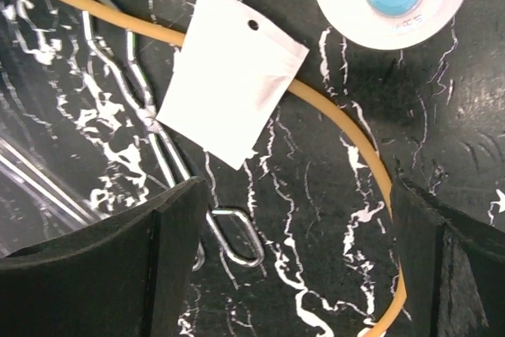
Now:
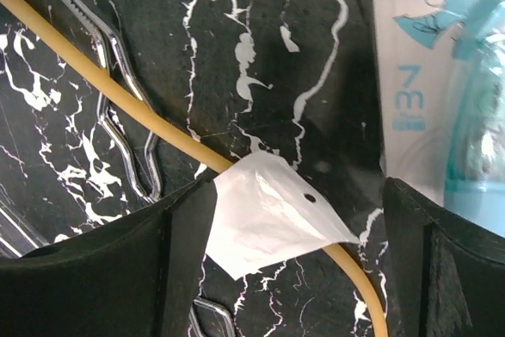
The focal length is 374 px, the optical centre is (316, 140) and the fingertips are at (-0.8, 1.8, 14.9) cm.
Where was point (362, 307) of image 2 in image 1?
[354, 152]
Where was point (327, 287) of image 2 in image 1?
[316, 143]
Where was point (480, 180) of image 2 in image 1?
out of view
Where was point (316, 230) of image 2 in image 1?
[272, 64]
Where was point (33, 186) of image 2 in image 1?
[62, 146]
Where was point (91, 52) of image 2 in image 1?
out of view
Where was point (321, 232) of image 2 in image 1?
[277, 65]
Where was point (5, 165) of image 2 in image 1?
[38, 133]
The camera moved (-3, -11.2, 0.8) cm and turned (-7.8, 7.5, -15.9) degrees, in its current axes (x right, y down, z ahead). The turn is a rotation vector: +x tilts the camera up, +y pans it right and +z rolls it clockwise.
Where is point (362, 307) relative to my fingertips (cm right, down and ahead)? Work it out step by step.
Match in image 1: (354, 152)
Lens distortion: small
With the camera's turn undone = (354, 152) rotated by (7.8, -7.5, 15.9) degrees = (308, 105)
Disparity in y = 105 - 307 = -202 px
Pixels from centre = 105 - 140 = -35 px
Depth = (focal length * move down - pixels from centre * move ahead) / disparity = (374 * (-11.2) - (-35) * 0.8) / (-202) = (-4188.8 - (-28)) / (-202) = -4160.8 / (-202) = 20.6 cm
Right of the camera = (x - centre x) * depth / focal length = (362 - 316) * 20.6 / 374 = 2.5 cm
Down from the camera = (y - centre y) * depth / focal length = (307 - 140) * 20.6 / 374 = 9.2 cm
From the fingertips = (right, down, depth) - fingertips = (2.5, 9.2, 20.6) - (-0.8, 1.8, 14.9) = (3.3, 7.4, 5.7) cm
Is that point where the fingertips would close? no
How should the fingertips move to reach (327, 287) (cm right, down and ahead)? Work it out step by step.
Match in image 1: (316, 143)
Lens distortion: small
With the camera's turn undone = (316, 143) rotated by (7.8, -7.5, 15.9) degrees = (273, 85)
Disparity in y = 85 - 287 = -202 px
Pixels from centre = 85 - 140 = -55 px
Depth = (focal length * move down - pixels from centre * move ahead) / disparity = (374 * (-11.2) - (-55) * 0.8) / (-202) = (-4188.8 - (-44)) / (-202) = -4144.8 / (-202) = 20.5 cm
Right of the camera = (x - centre x) * depth / focal length = (327 - 316) * 20.5 / 374 = 0.6 cm
Down from the camera = (y - centre y) * depth / focal length = (287 - 140) * 20.5 / 374 = 8.1 cm
From the fingertips = (right, down, depth) - fingertips = (0.6, 8.1, 20.5) - (-0.8, 1.8, 14.9) = (1.4, 6.3, 5.6) cm
Is that point where the fingertips would close? no
